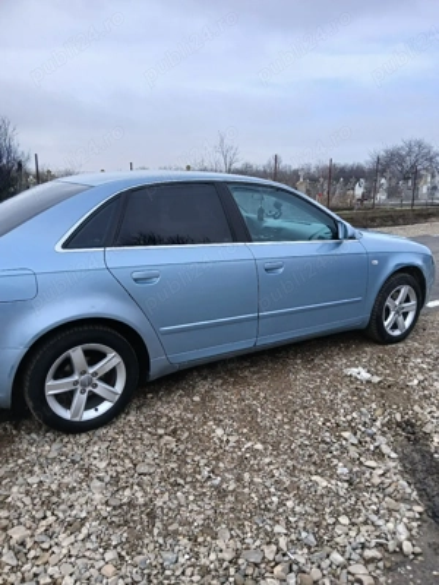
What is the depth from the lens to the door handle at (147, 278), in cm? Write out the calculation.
Opposite edges: (131, 277), (159, 276)
True size parallel to the image plane ≈ 15.4 cm
Apparent size = √((159 - 131)² + (277 - 276)²) = 28 px
Focal length ≈ 440 px
Depth = focal length · true size / apparent size = 440 · 15.4 / 28 = 242.0 cm
